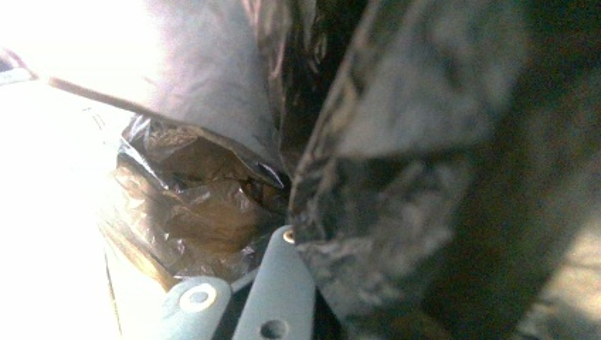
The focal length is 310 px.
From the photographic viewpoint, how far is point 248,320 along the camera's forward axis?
5.3cm

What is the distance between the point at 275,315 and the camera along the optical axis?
5.5 cm

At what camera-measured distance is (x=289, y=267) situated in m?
0.07

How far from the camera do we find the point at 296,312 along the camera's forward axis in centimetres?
5.5

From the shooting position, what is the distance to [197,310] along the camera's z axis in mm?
56

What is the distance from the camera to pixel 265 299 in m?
0.06
